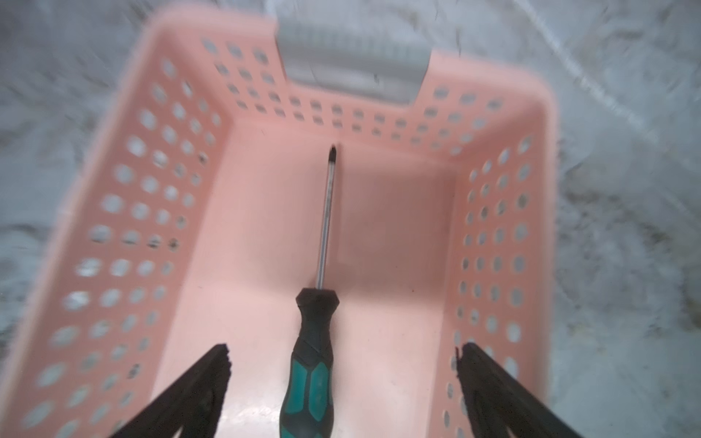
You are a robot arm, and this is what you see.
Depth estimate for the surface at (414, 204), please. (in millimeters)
~191 mm.
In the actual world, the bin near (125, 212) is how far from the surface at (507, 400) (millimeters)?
~178 mm.
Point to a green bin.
Not visible.
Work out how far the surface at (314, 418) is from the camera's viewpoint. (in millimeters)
~125 mm.
